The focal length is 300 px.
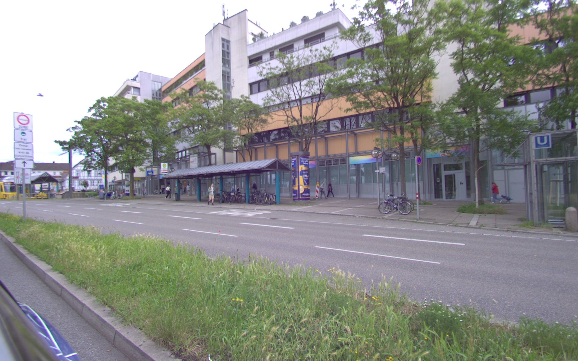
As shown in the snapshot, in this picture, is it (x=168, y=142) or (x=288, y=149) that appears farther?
(x=168, y=142)

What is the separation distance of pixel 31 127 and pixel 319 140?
25677 mm

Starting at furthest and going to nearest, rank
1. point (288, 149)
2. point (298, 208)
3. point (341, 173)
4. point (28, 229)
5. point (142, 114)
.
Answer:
1. point (142, 114)
2. point (288, 149)
3. point (341, 173)
4. point (298, 208)
5. point (28, 229)

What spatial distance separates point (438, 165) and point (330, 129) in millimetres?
11377

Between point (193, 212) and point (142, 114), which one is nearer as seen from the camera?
point (193, 212)

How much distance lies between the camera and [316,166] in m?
30.4

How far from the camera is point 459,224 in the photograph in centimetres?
1236

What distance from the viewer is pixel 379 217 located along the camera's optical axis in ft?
50.6

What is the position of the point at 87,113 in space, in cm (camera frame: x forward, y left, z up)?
(3586, 2354, 763)

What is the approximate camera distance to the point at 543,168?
11.8 m

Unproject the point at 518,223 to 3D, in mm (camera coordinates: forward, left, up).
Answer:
(11919, -9268, -1706)

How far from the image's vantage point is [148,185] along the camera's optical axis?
59.1 meters

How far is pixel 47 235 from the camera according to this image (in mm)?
6999

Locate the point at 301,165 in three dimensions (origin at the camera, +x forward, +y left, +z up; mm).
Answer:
(24052, -1364, 1049)

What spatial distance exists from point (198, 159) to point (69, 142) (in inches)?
662

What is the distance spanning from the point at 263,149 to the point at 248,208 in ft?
52.5

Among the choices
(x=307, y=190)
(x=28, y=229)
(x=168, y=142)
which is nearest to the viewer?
(x=28, y=229)

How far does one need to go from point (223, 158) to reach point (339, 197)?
748 inches

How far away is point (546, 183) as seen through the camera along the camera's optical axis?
11.7 meters

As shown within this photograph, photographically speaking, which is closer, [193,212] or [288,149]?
[193,212]

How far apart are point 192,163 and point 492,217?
35140 mm

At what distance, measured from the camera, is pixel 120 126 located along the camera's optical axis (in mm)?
33154

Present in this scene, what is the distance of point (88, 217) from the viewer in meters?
16.2
